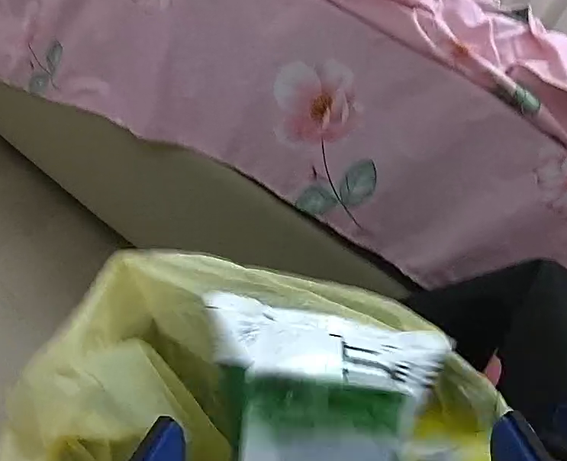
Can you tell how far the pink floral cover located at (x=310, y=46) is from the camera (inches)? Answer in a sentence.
Along the camera's viewing axis, the pink floral cover located at (x=310, y=46) is 21 inches out.
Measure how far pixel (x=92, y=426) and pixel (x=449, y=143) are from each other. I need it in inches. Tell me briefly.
The 3D distance between pixel (x=92, y=426) and pixel (x=449, y=143) comes to 19 inches.
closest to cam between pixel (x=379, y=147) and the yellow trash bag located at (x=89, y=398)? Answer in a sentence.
Between pixel (x=379, y=147) and the yellow trash bag located at (x=89, y=398), the one closer to the camera is the yellow trash bag located at (x=89, y=398).
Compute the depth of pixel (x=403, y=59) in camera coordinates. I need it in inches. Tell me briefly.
Pixel (x=403, y=59) lies at roughly 19 inches from the camera.
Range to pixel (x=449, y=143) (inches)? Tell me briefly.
The image puts pixel (x=449, y=143) at a depth of 20 inches.
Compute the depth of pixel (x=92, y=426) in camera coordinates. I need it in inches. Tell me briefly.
The camera is separated from pixel (x=92, y=426) by 5 inches.
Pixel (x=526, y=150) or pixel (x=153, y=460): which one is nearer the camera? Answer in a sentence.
Out of pixel (x=526, y=150) and pixel (x=153, y=460), closest to the camera is pixel (x=153, y=460).
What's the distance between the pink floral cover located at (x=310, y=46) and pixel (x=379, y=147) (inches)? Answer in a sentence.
The distance from the pink floral cover located at (x=310, y=46) to pixel (x=379, y=147) is 6 inches.
